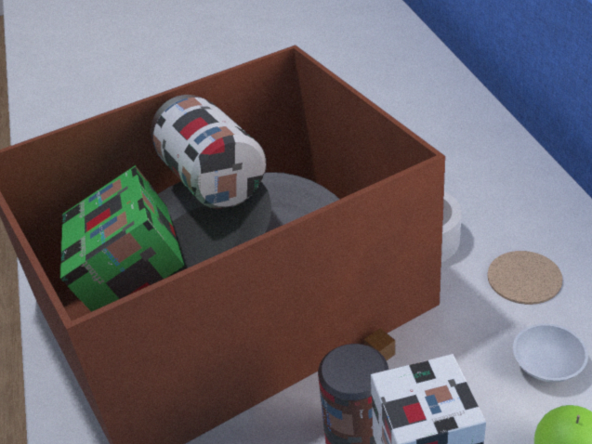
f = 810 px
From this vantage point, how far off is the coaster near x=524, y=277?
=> 97.5 cm
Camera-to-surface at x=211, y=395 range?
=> 82.5 cm
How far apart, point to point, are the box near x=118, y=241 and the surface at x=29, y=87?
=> 76.7 cm
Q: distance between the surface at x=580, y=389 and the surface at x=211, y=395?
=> 39.0 cm
